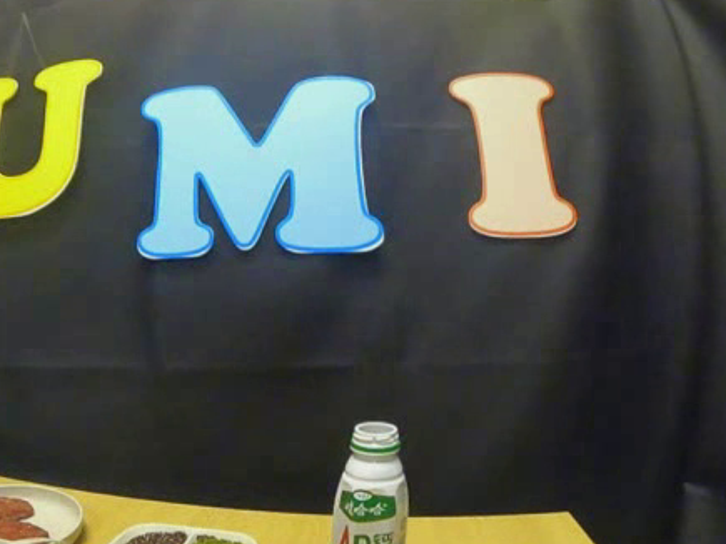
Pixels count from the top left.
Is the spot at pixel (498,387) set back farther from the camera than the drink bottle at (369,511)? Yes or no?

yes

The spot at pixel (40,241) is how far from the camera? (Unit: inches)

28.8 in

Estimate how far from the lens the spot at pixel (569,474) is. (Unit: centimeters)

74.3 cm

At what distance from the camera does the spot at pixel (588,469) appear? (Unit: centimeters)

74.5 cm

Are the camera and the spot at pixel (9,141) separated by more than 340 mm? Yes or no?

yes

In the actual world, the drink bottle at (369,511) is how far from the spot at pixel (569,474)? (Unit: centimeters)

50.3 cm

